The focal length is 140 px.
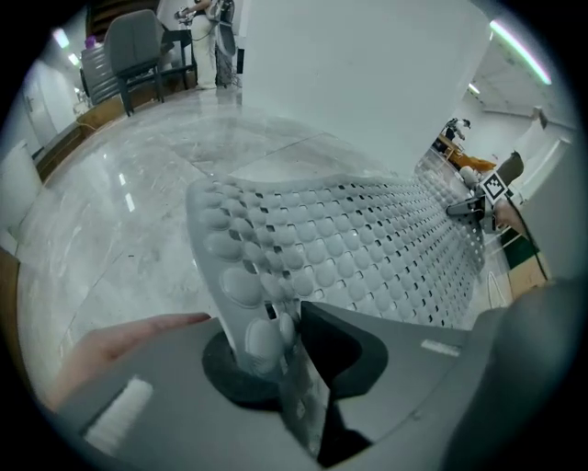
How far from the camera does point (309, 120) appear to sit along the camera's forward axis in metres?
0.393

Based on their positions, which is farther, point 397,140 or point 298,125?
point 298,125

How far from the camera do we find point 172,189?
168 millimetres

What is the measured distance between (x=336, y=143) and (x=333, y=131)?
0.078m

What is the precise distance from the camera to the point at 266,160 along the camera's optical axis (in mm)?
239

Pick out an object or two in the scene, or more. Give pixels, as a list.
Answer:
- white bathtub wall (367, 83)
- chair (138, 41)

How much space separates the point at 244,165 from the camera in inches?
8.75

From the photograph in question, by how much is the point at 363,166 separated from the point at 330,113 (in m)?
0.214

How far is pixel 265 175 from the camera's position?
0.708 ft

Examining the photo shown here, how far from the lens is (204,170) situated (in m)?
0.199

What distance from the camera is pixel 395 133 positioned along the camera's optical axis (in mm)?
279

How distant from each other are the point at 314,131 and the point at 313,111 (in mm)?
74

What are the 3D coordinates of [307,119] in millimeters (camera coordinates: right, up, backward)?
(47, 399, -393)

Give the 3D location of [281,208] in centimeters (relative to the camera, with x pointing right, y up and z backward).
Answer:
(-1.2, 2.7, -13.4)

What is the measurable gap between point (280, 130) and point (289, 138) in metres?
0.061

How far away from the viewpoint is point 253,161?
23.1cm

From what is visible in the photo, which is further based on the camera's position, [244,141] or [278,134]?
[278,134]

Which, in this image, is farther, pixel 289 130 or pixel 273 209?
pixel 289 130
